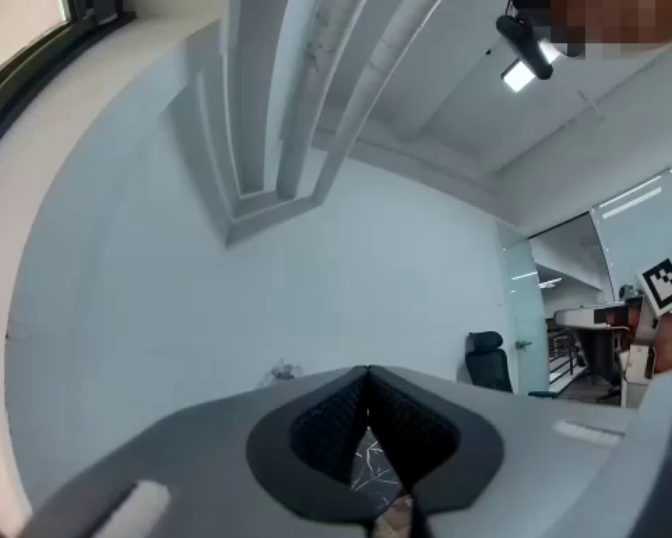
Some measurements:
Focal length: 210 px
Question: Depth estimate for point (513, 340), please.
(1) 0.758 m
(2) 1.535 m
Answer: (2)

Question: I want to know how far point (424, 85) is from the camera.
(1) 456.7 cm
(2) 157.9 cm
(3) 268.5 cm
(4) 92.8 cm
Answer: (2)

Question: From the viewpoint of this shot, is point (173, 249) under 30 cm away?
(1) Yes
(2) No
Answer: (2)

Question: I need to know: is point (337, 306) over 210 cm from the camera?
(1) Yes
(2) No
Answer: (2)

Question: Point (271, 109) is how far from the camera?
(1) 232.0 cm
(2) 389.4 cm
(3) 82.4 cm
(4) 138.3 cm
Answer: (3)

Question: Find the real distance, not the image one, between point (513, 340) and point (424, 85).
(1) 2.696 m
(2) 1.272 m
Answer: (1)

